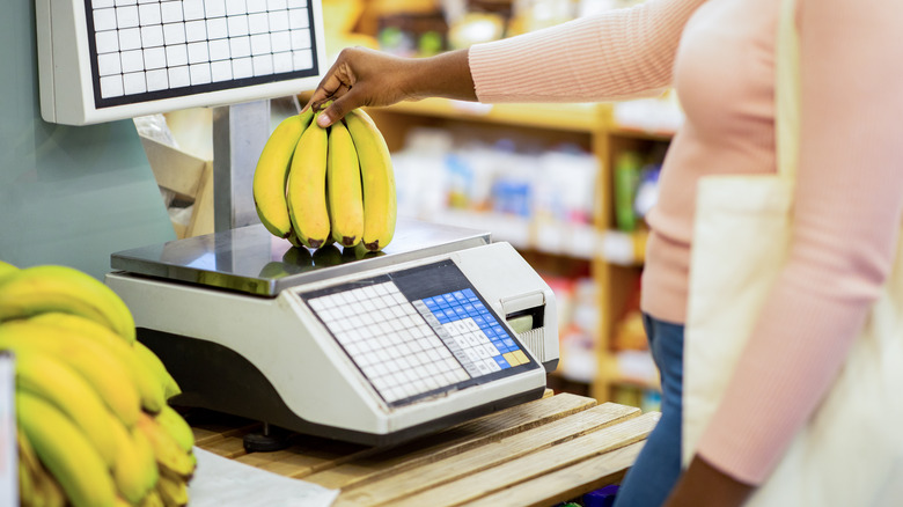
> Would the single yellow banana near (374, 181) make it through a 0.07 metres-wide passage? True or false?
true
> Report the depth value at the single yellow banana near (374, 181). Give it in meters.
In this image, the depth of the single yellow banana near (374, 181) is roughly 1.79 metres.
